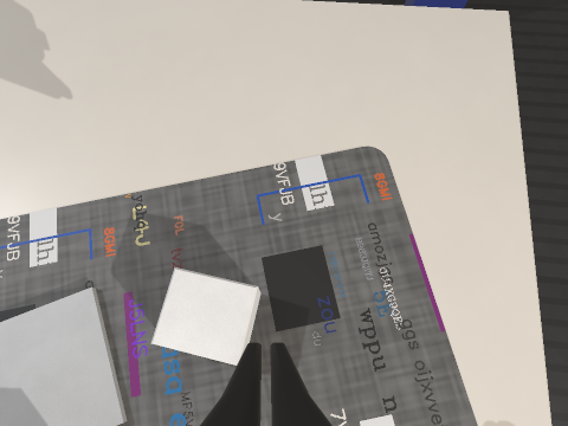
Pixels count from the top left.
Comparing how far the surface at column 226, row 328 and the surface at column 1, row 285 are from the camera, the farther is the surface at column 1, row 285.
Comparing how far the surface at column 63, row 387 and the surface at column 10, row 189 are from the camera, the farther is the surface at column 10, row 189.
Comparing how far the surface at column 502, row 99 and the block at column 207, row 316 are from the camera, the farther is the surface at column 502, row 99.
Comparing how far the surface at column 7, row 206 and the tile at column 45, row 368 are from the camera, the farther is the surface at column 7, row 206.
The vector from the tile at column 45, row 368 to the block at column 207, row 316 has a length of 114 mm.
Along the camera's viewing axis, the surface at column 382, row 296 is 258 mm out.
